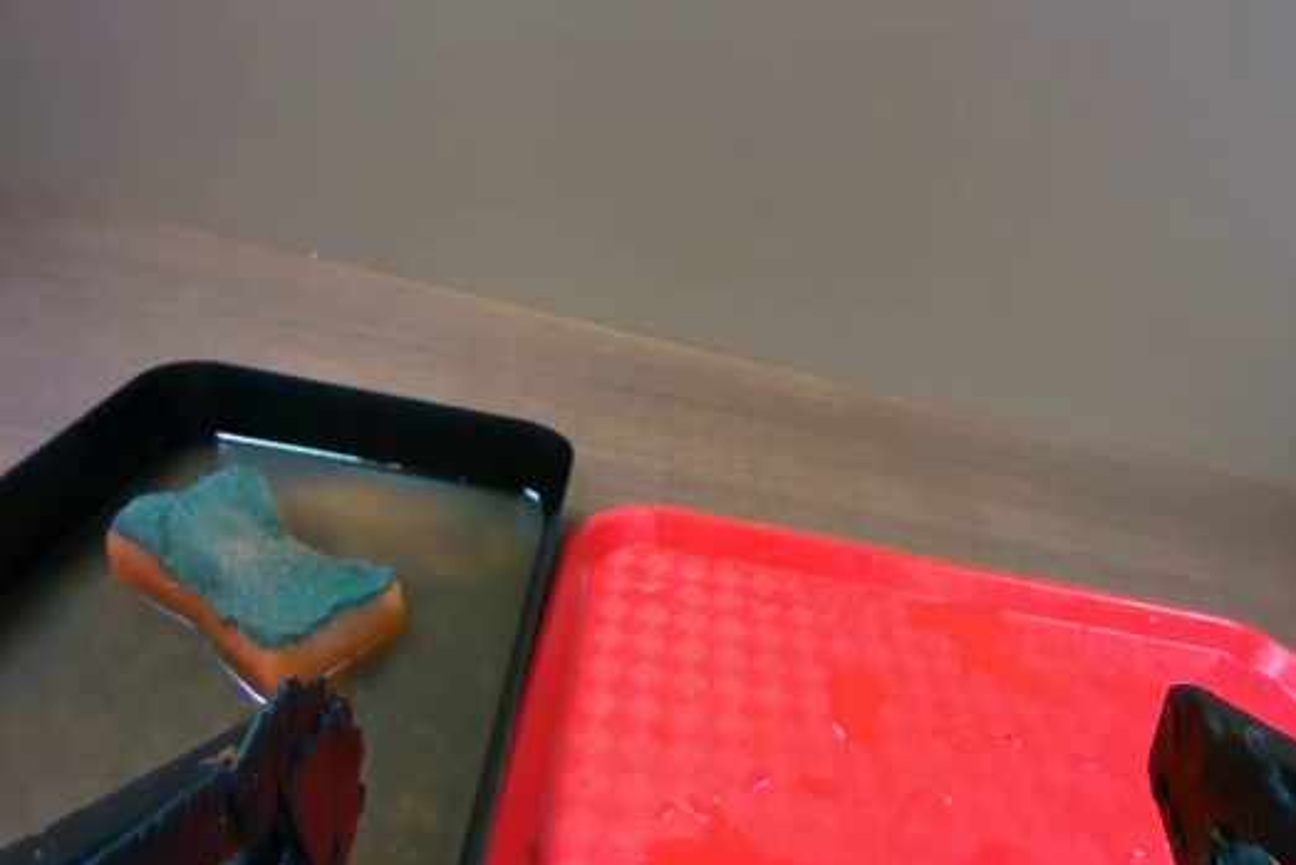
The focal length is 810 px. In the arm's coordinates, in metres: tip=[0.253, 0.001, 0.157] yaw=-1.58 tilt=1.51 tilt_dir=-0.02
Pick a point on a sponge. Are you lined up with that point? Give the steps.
Sponge: at (261, 576)
Going straight down, the gripper lands: below the picture
Offset right in the picture ≈ -0.137 m
Offset up in the picture ≈ 0.149 m
Picture right, in the arm's axes = (cos(yaw), sin(yaw)) = (cos(-1.58), sin(-1.58)) = (-0.009, -1.000)
Picture up, in the arm's axes = (-sin(yaw), cos(yaw)) = (1.000, -0.009)
Move = offset right · picture right + offset up · picture up = -0.137 · (-0.009, -1.000) + 0.149 · (1.000, -0.009) = (0.150, 0.136) m
Target = tip + move = (0.253, 0.001) + (0.150, 0.136) = (0.403, 0.137) m
Distance to move = √(0.150² + 0.136²) = 0.202 m
Lined up (within 0.02 m)? 0.202 ≥ 0.02, so no
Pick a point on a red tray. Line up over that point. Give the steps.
Red tray: at (1002, 648)
Going straight down, the gripper lands: below the picture
Offset right in the picture ≈ 0.170 m
Offset up in the picture ≈ 0.229 m
Picture right, in the arm's axes = (cos(yaw), sin(yaw)) = (cos(-1.58), sin(-1.58)) = (-0.009, -1.000)
Picture up, in the arm's axes = (-sin(yaw), cos(yaw)) = (1.000, -0.009)
Move = offset right · picture right + offset up · picture up = 0.170 · (-0.009, -1.000) + 0.229 · (1.000, -0.009) = (0.227, -0.172) m
Target = tip + move = (0.253, 0.001) + (0.227, -0.172) = (0.480, -0.171) m
Distance to move = √(0.227² + (-0.172)²) = 0.285 m
Lined up already (within 0.02 m)? 0.285 ≥ 0.02, so no
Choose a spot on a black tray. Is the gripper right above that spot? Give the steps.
Black tray: at (385, 410)
Going straight down, the gripper lands: below the picture
Offset right in the picture ≈ -0.141 m
Offset up in the picture ≈ 0.264 m
Picture right, in the arm's axes = (cos(yaw), sin(yaw)) = (cos(-1.58), sin(-1.58)) = (-0.009, -1.000)
Picture up, in the arm's axes = (-sin(yaw), cos(yaw)) = (1.000, -0.009)
Move = offset right · picture right + offset up · picture up = -0.141 · (-0.009, -1.000) + 0.264 · (1.000, -0.009) = (0.265, 0.139) m
Target = tip + move = (0.253, 0.001) + (0.265, 0.139) = (0.518, 0.140) m
Distance to move = √(0.265² + 0.139²) = 0.299 m
Lined up (within 0.02 m)? 0.299 ≥ 0.02, so no
